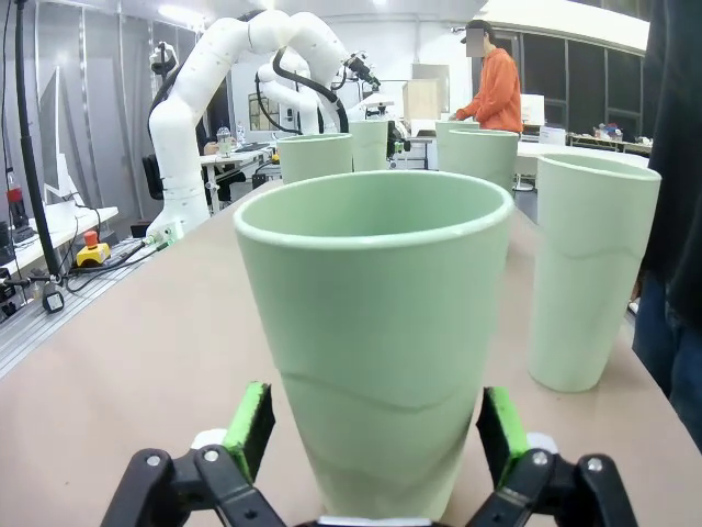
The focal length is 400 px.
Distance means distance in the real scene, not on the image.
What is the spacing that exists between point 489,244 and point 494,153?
0.372 m

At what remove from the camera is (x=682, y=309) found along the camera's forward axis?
378 mm

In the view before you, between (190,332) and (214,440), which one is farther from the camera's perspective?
(190,332)

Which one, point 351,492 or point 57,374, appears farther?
point 57,374

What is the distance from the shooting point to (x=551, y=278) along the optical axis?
239mm

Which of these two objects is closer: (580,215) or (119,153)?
(580,215)

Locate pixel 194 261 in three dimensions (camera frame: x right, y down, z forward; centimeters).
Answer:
(-22.9, -2.4, 54.5)

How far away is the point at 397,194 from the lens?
0.542 feet

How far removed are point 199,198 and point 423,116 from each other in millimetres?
1846

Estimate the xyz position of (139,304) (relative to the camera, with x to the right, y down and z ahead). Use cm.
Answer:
(-25.3, 3.1, 42.5)

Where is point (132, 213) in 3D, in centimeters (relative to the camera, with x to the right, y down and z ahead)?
(-261.9, -77.6, 417.6)

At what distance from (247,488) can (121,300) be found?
1.478ft

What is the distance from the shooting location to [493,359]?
307 mm

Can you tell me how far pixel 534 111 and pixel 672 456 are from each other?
5.046 metres

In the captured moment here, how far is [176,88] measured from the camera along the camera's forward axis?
856mm

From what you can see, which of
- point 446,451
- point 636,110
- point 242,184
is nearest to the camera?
point 446,451

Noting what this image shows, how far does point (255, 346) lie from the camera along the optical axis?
0.344 m

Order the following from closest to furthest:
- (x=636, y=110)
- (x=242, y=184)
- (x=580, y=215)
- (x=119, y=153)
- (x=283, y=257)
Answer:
(x=283, y=257), (x=580, y=215), (x=242, y=184), (x=119, y=153), (x=636, y=110)

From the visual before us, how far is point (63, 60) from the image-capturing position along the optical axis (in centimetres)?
266.5

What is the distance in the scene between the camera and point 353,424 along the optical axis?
0.118m

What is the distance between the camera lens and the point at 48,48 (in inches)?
96.36

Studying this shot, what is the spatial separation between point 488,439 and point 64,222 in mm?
1236

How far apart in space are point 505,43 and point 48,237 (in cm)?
599.2
